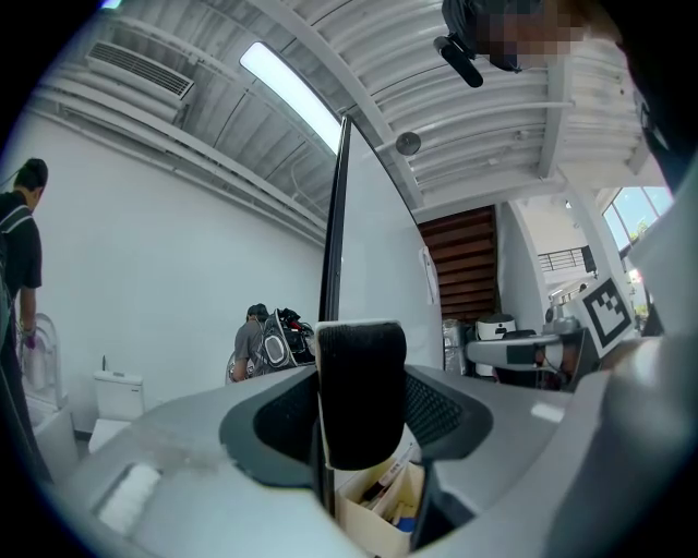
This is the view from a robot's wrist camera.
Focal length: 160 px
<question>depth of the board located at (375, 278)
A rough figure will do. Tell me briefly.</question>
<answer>About 29 cm from the camera.</answer>
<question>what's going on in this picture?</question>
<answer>it's a fisheye view from a gripper in a bright room with a whiteboard, white toilets along a wall and a few people around.</answer>
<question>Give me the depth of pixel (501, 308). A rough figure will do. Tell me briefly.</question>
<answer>262 cm from the camera.</answer>
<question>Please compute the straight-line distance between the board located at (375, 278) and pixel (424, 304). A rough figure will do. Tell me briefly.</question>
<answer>It's about 46 cm.</answer>
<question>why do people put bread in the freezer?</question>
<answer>freezing keeps bread from going stale or moldy for much longer.</answer>
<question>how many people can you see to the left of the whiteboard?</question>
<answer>there are two people to the left of the whiteboard.</answer>
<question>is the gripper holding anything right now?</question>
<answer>yes, it's holding a dark block with a pale edge that looks like a whiteboard eraser.</answer>
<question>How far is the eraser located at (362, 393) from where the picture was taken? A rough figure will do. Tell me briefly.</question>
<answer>Roughly 8 cm.</answer>
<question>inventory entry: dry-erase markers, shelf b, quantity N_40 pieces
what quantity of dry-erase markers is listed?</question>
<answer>the listed quantity is N_40 pieces.</answer>
